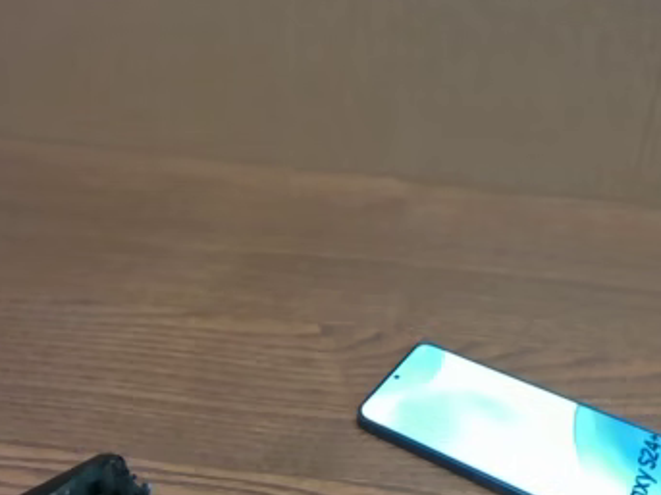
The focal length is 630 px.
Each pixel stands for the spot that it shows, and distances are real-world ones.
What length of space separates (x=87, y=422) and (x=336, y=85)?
0.374 metres

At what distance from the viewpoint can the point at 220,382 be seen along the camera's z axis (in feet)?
1.211

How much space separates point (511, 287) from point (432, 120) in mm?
213

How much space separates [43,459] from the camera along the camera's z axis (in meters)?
0.325

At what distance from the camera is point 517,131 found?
1.897 feet

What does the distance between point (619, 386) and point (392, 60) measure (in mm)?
358

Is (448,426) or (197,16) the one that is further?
(197,16)

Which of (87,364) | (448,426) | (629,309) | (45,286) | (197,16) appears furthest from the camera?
(197,16)

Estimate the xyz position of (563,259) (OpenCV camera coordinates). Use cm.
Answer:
(18.7, 0.9, 48.1)

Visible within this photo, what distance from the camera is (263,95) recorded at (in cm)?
62.0

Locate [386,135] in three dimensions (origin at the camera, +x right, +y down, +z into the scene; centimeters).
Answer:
(5.6, -10.8, 61.0)

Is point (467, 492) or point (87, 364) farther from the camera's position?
point (87, 364)

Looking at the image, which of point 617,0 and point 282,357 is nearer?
point 282,357

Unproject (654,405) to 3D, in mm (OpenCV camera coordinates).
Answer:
(188, 92, 335)

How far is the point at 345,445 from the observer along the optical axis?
0.322 meters

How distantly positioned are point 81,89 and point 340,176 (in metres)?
0.263

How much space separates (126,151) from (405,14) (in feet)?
1.026

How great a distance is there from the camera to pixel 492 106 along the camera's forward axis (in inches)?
22.57

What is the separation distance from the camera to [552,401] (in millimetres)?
330

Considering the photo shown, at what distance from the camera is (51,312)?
433 mm

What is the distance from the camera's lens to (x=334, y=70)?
0.593 meters

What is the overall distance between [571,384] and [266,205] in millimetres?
313

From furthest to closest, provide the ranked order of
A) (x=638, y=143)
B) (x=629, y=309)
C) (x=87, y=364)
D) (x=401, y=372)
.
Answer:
(x=638, y=143), (x=629, y=309), (x=87, y=364), (x=401, y=372)
